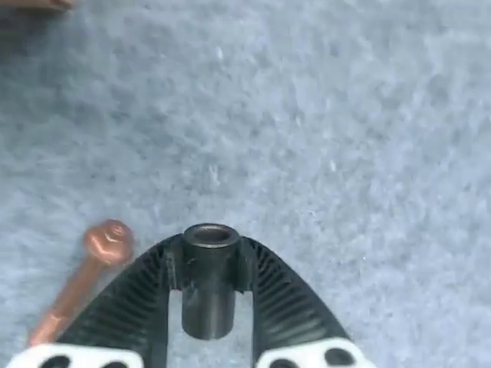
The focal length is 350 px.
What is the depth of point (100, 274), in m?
0.142
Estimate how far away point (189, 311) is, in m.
0.120
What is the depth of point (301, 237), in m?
0.146
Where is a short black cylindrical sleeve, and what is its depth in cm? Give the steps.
Position in the image: (209, 294)
Opposite edges: (209, 339), (212, 224)
Size in the image = √((212 − 209)² + (339 − 224)²) = 115 px
Physical size ≈ 4.0 cm
Depth = focal length × physical size / size in the image = 350 × 4.0 / 115 = 12.2 cm
